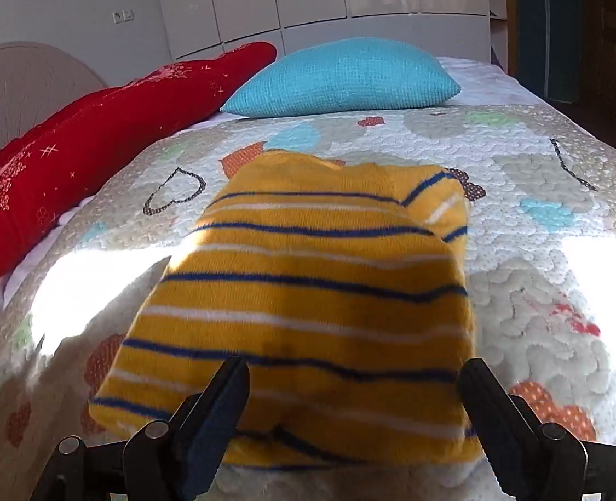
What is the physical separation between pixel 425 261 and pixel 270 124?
489 mm

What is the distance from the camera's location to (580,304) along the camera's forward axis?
6.73 inches

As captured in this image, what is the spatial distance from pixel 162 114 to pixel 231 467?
2.559ft

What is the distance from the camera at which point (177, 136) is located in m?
0.709

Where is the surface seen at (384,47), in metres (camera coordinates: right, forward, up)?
(0.126, 0.528, 0.376)

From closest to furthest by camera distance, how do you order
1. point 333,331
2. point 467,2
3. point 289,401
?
point 289,401 < point 333,331 < point 467,2

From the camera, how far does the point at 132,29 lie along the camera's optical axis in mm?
1614

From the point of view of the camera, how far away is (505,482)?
0.061 meters

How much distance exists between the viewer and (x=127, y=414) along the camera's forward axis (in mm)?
132

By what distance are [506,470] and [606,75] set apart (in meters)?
3.059

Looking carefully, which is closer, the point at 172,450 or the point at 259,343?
the point at 172,450

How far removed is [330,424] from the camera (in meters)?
0.127

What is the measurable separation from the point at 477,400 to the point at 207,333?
0.129 m

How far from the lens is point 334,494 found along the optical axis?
5.05 inches

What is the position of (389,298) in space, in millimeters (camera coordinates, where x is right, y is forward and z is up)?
(39, 157, -23)

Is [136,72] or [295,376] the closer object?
[295,376]

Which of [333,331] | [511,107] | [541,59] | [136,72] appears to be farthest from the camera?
[541,59]

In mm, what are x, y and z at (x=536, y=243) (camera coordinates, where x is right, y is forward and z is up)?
(183, 227, 8)

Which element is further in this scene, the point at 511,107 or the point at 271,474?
the point at 511,107

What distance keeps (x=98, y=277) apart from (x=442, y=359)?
368 mm

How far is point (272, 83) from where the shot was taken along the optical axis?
57.0cm

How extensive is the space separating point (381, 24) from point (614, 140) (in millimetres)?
1923

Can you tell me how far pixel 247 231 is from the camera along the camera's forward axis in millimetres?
202
